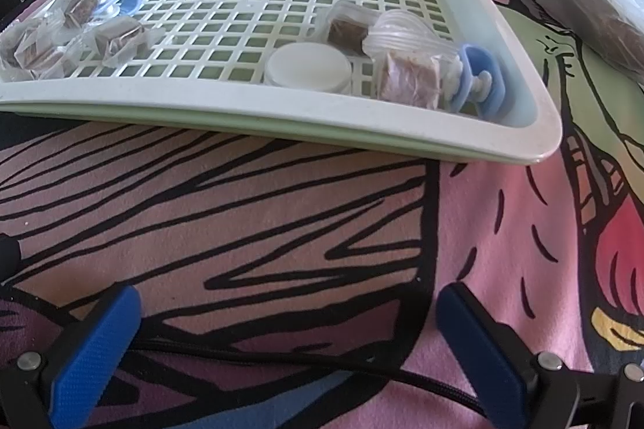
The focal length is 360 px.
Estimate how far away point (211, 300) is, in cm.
11.4
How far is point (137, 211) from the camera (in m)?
0.135
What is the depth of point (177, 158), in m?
0.151
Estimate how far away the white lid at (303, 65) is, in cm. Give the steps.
True size ≈ 3.7 cm
Edges: (268, 62), (352, 71)
Size in the image = √((352 - 268)² + (71 - 62)²) = 84 px
Depth = focal length · true size / size in the image = 360 · 3.7 / 84 = 15.9 cm
